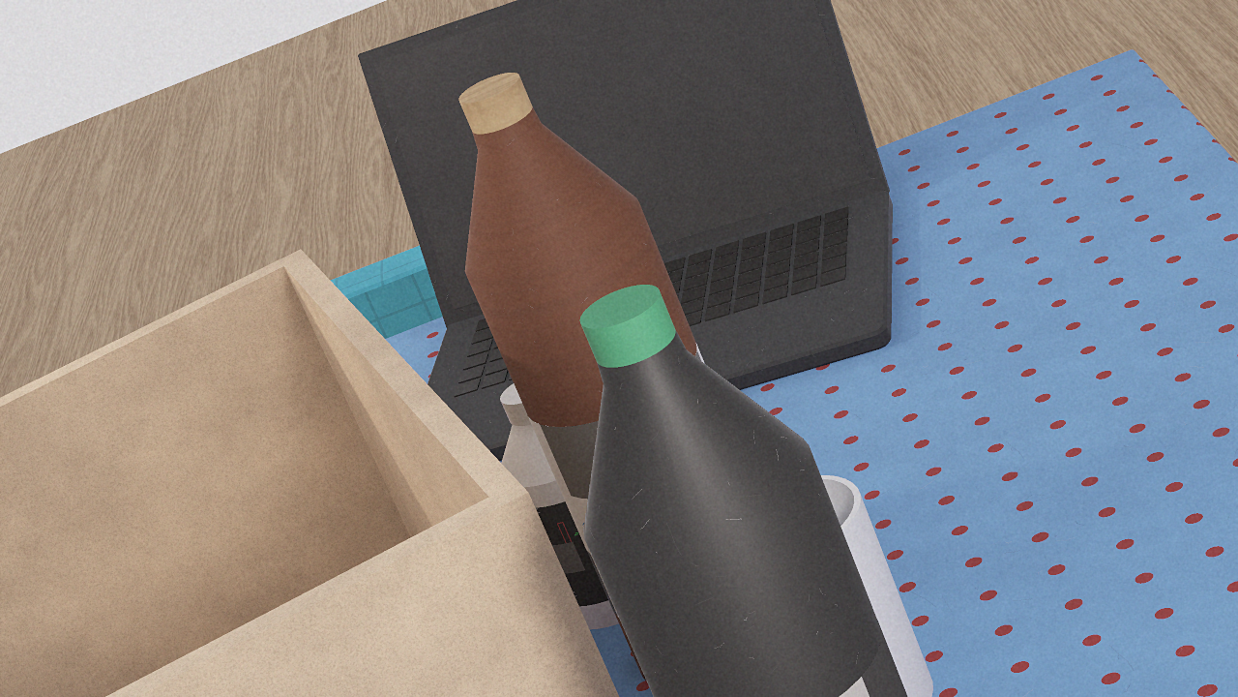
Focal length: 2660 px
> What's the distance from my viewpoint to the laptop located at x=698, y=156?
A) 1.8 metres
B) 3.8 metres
A
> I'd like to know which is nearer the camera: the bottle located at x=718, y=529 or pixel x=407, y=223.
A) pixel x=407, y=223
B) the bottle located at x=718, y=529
B
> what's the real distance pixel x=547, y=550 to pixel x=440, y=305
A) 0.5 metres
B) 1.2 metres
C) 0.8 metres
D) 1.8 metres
C
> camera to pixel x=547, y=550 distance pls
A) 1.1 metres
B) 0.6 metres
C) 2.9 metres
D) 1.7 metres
A
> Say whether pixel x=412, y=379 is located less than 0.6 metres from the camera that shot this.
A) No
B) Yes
A
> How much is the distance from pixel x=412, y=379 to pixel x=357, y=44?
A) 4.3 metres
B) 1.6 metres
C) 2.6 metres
A
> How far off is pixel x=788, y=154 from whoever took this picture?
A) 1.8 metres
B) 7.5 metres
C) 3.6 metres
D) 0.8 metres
A
